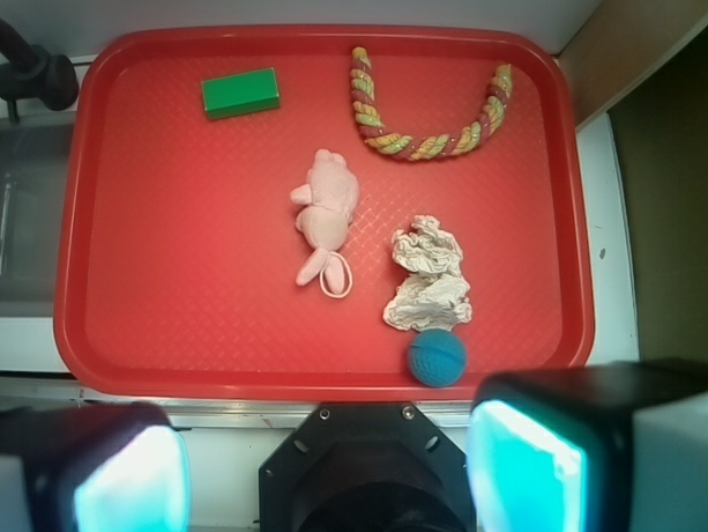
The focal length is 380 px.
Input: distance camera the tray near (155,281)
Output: 0.282 m
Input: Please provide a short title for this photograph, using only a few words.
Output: Assorted Objects on a Red Tray
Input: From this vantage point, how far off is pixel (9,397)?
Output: 0.260 m
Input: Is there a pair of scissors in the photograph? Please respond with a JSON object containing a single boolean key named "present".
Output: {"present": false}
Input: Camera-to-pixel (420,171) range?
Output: 0.312 m
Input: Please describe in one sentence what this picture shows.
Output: A red tray seen from above holds a green block, a multicoloured twisted rope-like object, a pink plush toy, crumpled whitish material and a blue textured ball, with parts of a gripper visible at the bottom edge.
